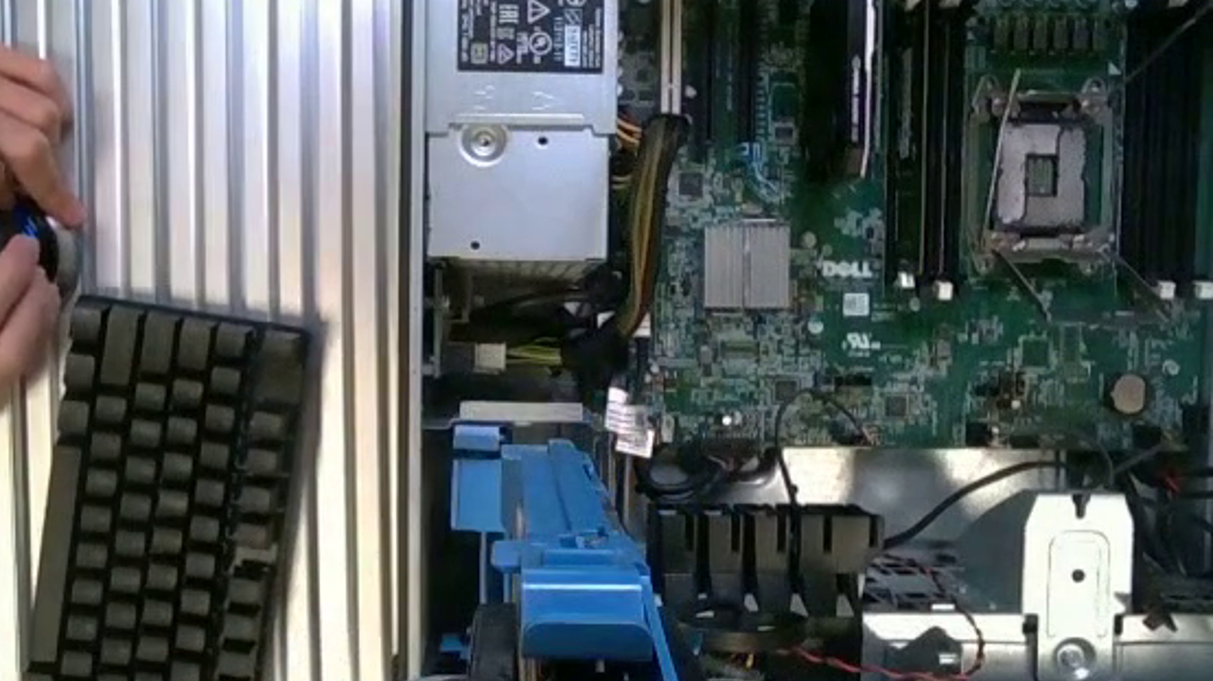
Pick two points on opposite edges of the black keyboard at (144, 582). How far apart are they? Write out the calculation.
True span ~ 11.9 cm
Opposite edges: (40, 568), (267, 599)
Span in pixels = sqrt((267 - 40)**2 + (599 - 568)**2) = 229 px
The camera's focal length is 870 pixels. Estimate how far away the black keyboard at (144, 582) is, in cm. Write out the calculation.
Depth = focal length * true span / span in pixels = 870 * 11.9 / 229 = 45.2 cm
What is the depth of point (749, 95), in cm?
43.9
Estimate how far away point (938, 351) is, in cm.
45.0
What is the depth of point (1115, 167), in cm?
44.6
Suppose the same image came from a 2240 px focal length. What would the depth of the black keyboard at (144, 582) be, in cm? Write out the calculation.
Depth = focal length * true span / span in pixels = 2240 * 11.9 / 229 = 116.4 cm
